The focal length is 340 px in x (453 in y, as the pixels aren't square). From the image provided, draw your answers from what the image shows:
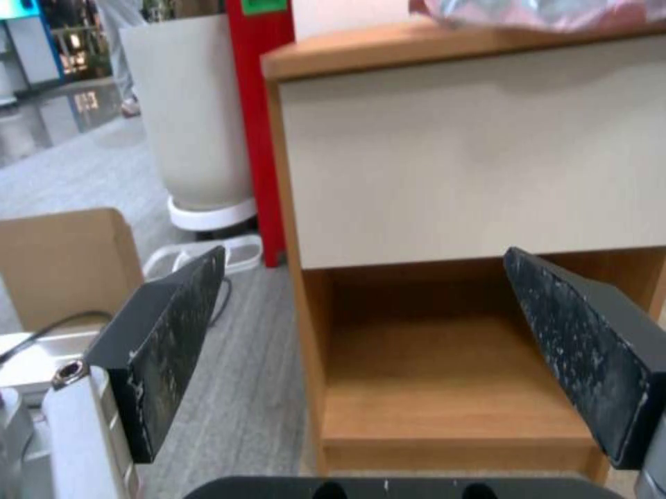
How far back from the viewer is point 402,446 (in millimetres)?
455

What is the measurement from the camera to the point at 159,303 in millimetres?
89

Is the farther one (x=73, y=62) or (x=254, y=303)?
(x=73, y=62)

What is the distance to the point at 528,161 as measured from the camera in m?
0.309

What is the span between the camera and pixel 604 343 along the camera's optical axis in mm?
80

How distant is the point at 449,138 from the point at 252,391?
1.627ft

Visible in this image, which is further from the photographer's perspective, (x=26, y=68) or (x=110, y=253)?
(x=26, y=68)

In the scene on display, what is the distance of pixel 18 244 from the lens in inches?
29.65

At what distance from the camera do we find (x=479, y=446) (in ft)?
1.478

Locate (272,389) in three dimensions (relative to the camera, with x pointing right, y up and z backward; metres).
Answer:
(-0.114, -0.195, -0.630)

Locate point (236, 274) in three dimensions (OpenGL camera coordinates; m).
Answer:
(-0.267, -0.051, -0.932)

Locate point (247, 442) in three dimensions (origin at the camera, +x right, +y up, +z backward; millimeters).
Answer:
(-142, -237, -555)

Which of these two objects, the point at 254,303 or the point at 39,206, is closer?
the point at 254,303

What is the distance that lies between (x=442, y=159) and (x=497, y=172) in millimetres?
53

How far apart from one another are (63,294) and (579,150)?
3.249 ft

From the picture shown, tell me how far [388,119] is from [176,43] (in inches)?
28.98

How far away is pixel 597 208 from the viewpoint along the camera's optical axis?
31.9cm

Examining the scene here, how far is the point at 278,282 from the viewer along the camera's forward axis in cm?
88.4

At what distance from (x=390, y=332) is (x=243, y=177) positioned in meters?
0.608

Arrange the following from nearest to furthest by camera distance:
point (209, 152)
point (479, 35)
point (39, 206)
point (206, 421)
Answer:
point (479, 35) → point (206, 421) → point (209, 152) → point (39, 206)

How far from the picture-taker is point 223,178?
97.5 cm

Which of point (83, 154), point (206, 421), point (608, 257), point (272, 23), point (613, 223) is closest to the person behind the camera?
point (613, 223)

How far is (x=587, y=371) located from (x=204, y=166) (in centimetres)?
98.4
